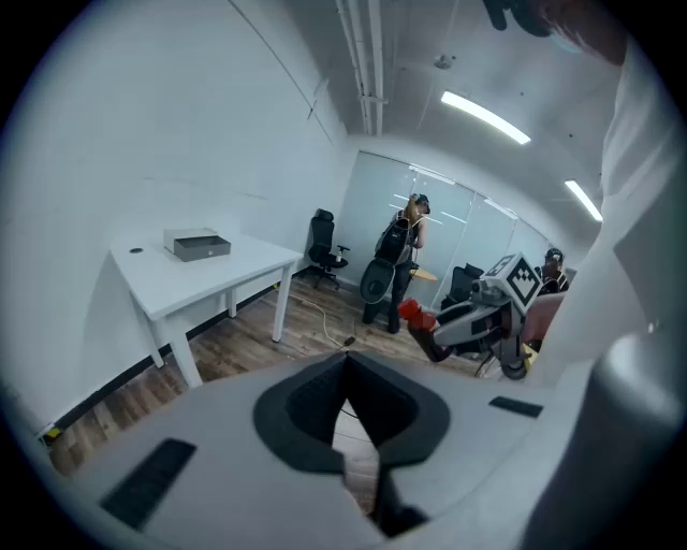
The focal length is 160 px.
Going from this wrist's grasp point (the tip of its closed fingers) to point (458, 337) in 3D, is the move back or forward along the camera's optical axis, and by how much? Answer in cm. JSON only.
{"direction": "forward", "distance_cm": 6.7}

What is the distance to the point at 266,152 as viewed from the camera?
37.44 inches

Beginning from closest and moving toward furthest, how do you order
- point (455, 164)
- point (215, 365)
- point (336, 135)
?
point (215, 365)
point (336, 135)
point (455, 164)

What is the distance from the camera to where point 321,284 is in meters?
2.460

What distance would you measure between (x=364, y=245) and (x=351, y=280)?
0.643m

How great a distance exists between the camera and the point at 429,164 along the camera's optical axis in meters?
2.054

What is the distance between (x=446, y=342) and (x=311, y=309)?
1.694 metres

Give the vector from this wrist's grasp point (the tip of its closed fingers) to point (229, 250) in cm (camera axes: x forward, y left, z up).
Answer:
(52.2, 52.0, 16.0)

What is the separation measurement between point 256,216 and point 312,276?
1.536 m

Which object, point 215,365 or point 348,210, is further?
point 348,210

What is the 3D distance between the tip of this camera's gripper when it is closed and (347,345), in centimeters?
145.1

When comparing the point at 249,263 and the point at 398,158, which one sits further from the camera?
the point at 398,158

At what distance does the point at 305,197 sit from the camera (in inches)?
68.94

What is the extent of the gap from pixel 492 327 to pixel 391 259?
163.9cm

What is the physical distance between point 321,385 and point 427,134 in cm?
317.3

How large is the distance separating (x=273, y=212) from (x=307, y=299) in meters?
1.070

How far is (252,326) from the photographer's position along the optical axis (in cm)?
123.5

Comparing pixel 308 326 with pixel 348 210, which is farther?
pixel 348 210

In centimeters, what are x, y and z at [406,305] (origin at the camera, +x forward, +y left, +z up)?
(22.3, -9.0, -4.5)

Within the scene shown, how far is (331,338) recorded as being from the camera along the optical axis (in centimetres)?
144.7

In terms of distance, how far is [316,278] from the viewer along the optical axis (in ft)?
8.433

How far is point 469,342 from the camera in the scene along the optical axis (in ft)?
0.658

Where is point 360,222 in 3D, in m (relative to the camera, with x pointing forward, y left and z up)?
(2.490, -0.255, 0.820)

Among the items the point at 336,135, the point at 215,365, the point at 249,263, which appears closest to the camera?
the point at 249,263

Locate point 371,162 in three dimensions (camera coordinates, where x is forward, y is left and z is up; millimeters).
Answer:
(2196, -430, 1729)

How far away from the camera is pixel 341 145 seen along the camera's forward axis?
2041mm

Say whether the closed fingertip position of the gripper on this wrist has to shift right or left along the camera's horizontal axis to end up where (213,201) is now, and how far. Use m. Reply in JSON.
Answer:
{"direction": "left", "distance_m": 0.776}
